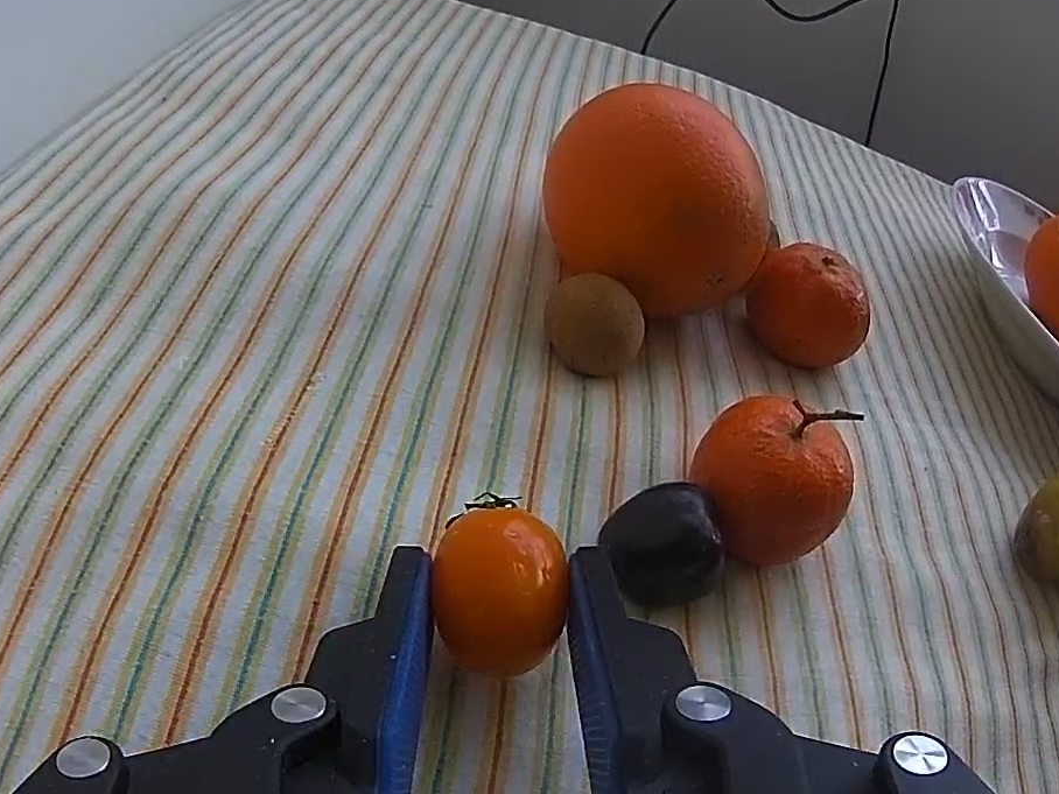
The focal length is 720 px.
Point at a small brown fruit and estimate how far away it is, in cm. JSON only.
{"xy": [594, 324], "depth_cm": 17.5}
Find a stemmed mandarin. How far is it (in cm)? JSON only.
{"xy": [772, 479], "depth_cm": 13.9}
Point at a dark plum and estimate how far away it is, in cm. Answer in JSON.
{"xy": [661, 543], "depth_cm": 13.5}
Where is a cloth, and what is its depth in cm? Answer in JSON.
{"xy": [107, 310], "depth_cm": 16.0}
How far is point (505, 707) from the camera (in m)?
0.119
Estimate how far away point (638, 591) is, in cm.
13.7
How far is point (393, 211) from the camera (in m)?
0.211
